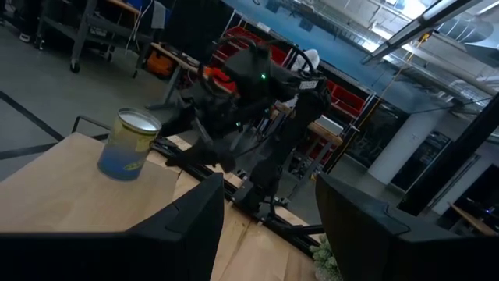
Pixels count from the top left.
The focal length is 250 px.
How long does the blue-grey-topped can measure from end to end?
Roughly 0.112 metres.
I'd like the distance from the camera to the blue-grey-topped can.
Somewhere near 0.376 metres.
